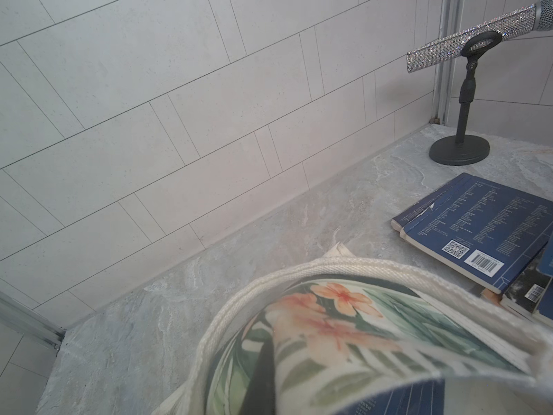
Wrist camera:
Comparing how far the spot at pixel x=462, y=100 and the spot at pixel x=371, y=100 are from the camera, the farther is the spot at pixel x=371, y=100.
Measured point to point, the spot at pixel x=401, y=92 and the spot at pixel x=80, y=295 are 94.2 centimetres apart.
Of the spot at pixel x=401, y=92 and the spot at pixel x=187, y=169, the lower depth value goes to the spot at pixel x=187, y=169.
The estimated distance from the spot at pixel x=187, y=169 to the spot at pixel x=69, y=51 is 24.7 centimetres.
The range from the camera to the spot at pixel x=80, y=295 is 54.0 centimetres.
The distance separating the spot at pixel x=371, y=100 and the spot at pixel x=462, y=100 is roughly 19.5 centimetres.
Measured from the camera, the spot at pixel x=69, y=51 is 38.1 centimetres away.
